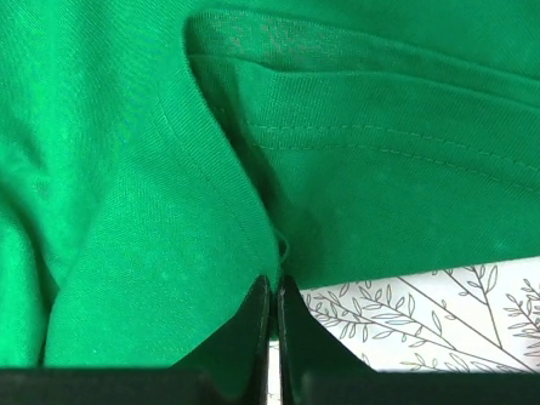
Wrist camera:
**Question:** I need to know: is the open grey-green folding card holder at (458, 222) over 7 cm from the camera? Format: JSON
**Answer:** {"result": null}

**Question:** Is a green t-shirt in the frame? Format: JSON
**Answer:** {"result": true}

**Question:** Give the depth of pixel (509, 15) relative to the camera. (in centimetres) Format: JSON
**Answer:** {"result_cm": 10.9}

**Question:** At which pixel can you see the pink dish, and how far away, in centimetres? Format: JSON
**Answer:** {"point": null, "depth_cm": null}

